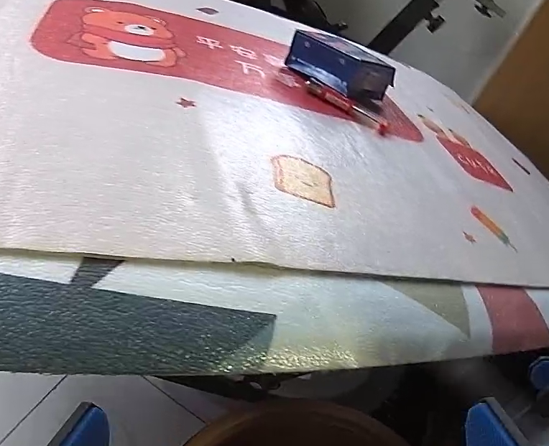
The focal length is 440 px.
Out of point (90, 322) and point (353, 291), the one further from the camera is point (353, 291).
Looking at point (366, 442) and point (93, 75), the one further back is point (366, 442).
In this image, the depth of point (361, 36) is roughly 137 cm.
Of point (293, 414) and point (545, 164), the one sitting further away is point (545, 164).
